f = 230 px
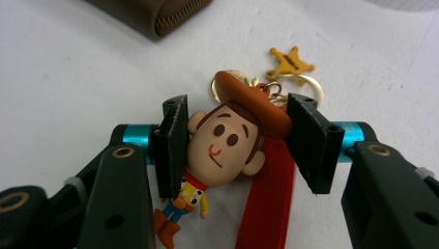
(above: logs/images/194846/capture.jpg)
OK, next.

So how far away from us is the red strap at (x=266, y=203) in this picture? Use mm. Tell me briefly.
Estimated at 99 millimeters.
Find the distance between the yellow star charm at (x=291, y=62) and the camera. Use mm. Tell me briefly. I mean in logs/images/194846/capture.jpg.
I'd estimate 139 millimeters.
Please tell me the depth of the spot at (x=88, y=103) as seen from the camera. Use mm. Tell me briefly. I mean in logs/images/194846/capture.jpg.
It's about 111 millimeters away.
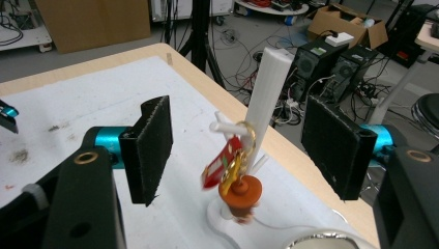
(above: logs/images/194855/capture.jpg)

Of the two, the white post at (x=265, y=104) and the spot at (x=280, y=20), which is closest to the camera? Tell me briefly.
I'd say the white post at (x=265, y=104).
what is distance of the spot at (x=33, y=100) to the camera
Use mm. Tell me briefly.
Depth: 446 millimeters.
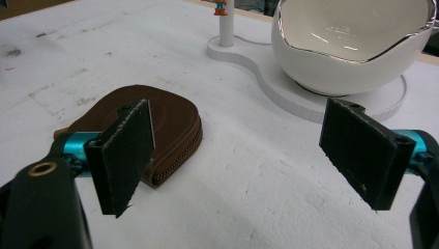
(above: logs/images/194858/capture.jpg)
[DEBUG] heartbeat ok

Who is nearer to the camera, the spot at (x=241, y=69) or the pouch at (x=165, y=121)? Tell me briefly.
The pouch at (x=165, y=121) is nearer the lens.
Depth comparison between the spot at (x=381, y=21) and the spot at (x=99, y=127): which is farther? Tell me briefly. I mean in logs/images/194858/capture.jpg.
The spot at (x=381, y=21) lies farther out.
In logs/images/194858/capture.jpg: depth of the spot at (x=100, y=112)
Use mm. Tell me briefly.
Depth: 210 millimeters.
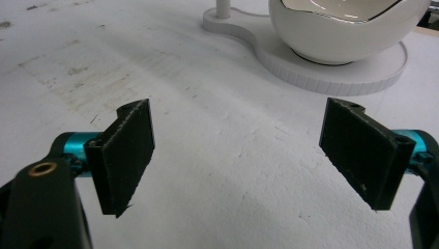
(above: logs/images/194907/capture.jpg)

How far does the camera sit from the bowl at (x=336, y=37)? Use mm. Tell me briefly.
It's 184 millimeters away.
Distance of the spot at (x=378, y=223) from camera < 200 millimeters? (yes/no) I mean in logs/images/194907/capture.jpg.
yes
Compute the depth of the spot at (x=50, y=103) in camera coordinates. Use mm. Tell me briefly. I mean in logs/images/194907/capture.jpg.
About 222 millimeters from the camera.
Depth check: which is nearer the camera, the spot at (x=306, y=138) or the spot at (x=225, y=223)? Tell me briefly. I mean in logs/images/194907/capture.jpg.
The closer one is the spot at (x=225, y=223).
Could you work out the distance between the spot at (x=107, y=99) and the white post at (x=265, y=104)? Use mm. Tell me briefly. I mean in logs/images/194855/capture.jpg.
Best guess: 408 millimeters.
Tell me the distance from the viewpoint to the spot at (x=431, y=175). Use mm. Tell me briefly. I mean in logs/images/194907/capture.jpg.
The spot at (x=431, y=175) sits about 67 millimeters away.
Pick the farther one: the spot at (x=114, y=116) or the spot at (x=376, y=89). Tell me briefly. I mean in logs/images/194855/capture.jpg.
The spot at (x=376, y=89) is deeper.
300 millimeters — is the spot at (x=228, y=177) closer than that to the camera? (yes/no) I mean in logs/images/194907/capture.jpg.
yes
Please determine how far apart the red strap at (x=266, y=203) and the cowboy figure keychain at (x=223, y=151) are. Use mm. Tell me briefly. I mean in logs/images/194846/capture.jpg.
About 41 millimeters.
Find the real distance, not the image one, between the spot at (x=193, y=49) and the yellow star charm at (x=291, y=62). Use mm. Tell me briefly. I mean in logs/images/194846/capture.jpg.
Roughly 61 millimeters.
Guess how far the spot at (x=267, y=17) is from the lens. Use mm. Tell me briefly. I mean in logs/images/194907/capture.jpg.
306 millimeters.
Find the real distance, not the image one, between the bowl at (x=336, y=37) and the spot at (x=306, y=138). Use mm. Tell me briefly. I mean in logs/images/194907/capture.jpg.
Close to 87 millimeters.
